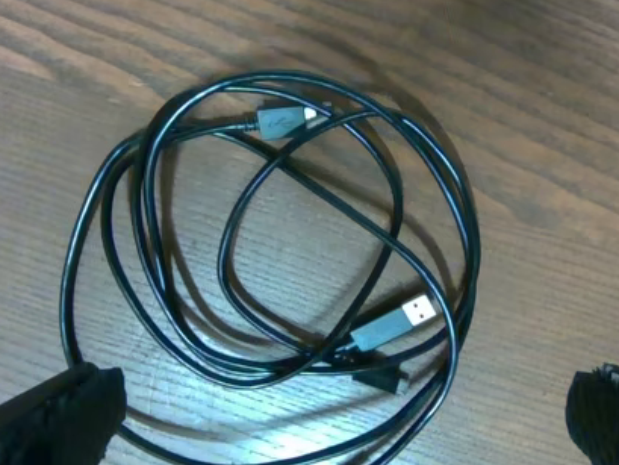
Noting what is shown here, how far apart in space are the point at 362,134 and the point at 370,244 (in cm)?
5.1

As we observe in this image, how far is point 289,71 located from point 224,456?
184mm

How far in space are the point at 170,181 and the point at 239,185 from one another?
32 millimetres

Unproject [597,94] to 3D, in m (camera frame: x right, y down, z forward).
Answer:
(0.135, -0.065, 0.218)

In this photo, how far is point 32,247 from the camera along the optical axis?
0.24 meters

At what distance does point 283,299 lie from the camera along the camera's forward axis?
0.23 m

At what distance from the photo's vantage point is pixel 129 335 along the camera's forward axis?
0.24 m

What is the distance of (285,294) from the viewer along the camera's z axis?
0.770ft

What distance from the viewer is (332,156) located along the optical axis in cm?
22.7

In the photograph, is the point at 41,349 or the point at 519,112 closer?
the point at 519,112

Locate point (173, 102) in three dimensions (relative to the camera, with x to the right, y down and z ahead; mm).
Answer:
(-58, -56, 216)

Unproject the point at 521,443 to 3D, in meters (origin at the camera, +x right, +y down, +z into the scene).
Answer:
(0.104, 0.104, 0.235)

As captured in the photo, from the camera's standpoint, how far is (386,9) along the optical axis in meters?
0.22

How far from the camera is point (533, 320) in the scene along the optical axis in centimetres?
22.9

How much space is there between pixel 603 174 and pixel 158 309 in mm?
220

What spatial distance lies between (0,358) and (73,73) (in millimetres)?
138

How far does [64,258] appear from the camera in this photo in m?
0.24

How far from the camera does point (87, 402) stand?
9.1 cm

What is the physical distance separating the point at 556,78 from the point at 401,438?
184mm
